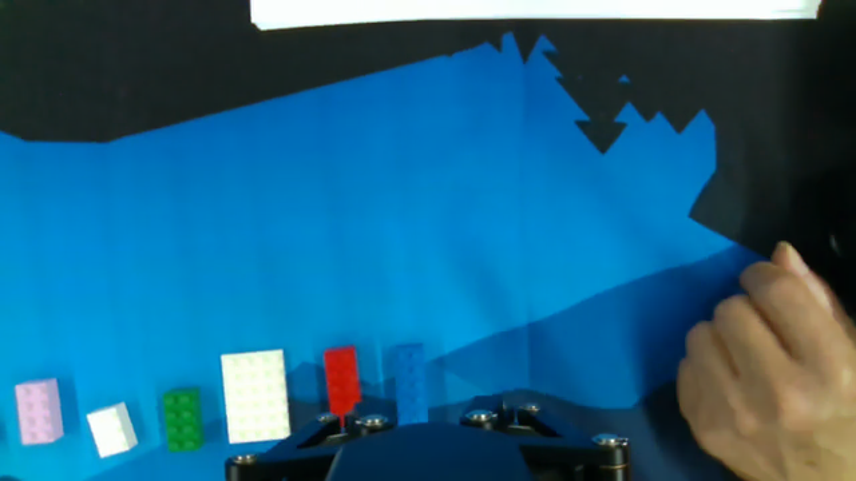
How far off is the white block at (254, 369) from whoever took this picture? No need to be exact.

13 inches.

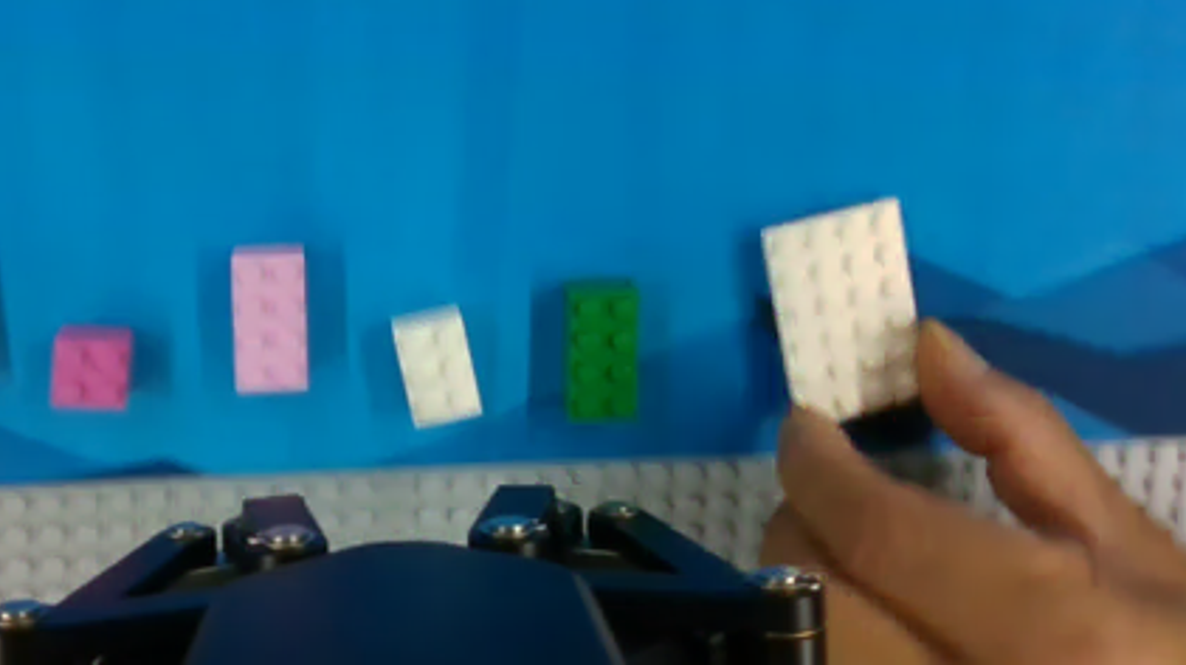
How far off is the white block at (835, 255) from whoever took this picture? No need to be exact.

11 inches.

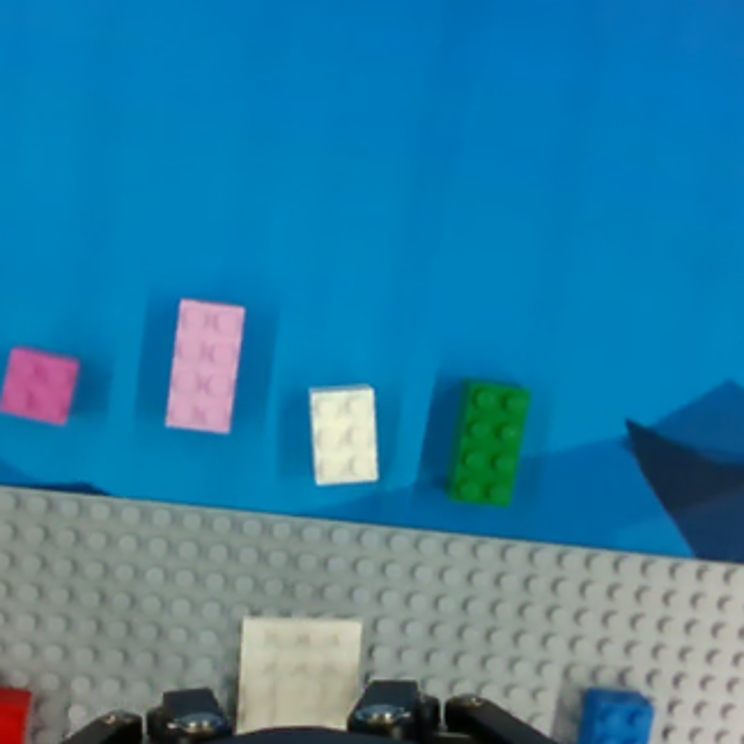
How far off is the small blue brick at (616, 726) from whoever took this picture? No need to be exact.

11 inches.

